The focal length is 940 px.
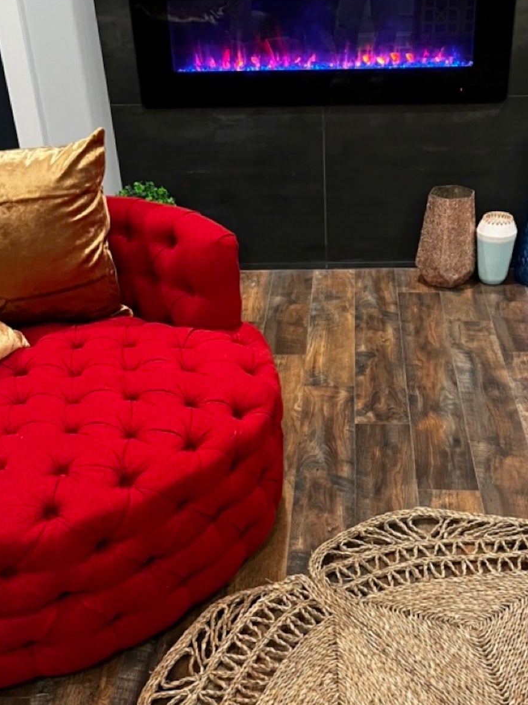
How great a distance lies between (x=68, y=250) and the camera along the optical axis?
2217 millimetres

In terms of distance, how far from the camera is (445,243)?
3.41m

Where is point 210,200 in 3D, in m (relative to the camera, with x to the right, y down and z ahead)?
(-0.20, -0.56, 3.61)

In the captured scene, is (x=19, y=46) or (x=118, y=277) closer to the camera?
(x=118, y=277)

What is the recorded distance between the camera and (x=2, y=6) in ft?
11.4

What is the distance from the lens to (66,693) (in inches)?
72.5

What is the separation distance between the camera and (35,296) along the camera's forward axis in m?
2.25

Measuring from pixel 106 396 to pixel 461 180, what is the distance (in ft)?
6.51

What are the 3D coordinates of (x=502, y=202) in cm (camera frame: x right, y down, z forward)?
(89, -56, 353)

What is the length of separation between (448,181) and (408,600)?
1.94 meters

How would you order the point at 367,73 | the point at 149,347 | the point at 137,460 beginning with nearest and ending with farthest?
the point at 137,460 → the point at 149,347 → the point at 367,73

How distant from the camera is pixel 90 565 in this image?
174 cm

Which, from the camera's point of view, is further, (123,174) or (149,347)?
(123,174)

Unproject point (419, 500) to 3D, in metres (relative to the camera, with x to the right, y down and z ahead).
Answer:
(0.39, 0.37, 2.32)

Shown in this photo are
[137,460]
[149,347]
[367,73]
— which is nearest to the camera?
[137,460]

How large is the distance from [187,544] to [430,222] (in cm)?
194

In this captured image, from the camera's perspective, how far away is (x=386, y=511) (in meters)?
2.29

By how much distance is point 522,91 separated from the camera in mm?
3346

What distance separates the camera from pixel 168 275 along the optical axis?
2.30 metres

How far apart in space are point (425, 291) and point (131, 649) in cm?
196

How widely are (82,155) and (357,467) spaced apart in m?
1.02

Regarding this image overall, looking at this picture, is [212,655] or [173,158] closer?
[212,655]

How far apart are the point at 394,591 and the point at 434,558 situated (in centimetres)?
14
